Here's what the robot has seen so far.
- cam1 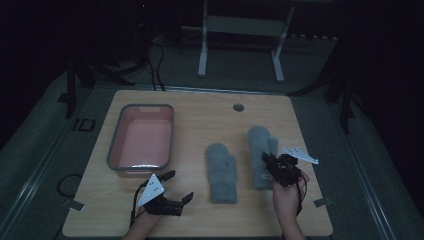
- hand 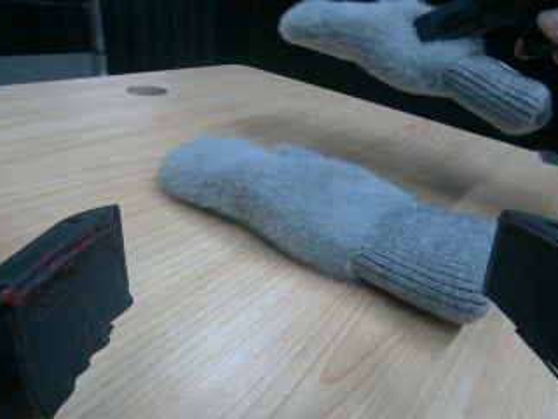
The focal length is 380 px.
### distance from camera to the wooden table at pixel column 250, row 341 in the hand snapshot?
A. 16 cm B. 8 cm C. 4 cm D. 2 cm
A. 16 cm

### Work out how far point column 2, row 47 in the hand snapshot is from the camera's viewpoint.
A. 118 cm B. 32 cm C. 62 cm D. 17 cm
A. 118 cm

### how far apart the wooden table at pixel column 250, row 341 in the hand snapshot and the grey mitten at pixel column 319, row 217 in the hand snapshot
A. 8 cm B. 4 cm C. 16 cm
A. 8 cm

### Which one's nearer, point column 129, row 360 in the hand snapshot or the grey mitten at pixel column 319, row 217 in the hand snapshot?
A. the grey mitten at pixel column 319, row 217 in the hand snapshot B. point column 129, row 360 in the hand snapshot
B. point column 129, row 360 in the hand snapshot

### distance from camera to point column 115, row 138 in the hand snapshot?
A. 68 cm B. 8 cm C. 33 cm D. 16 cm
C. 33 cm

